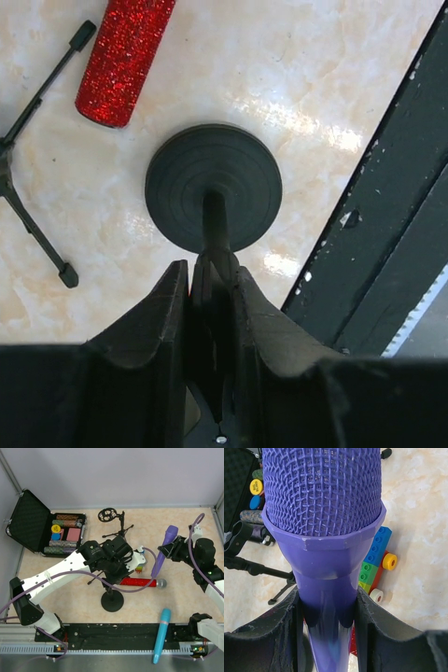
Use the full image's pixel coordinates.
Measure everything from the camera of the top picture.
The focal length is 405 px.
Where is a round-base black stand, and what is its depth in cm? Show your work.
Position in the image: (214, 187)
Opposite edges: (145, 188), (281, 188)
Apparent size = 281 − 145 = 136 px
Real size ≈ 10.8 cm
Distance from the camera = focal length × real size / apparent size = 405 × 10.8 / 136 = 32.2 cm
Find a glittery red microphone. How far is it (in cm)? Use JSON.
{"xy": [124, 58], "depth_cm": 26.0}
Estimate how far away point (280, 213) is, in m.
0.346
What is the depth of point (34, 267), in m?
0.362
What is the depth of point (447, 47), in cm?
29.2
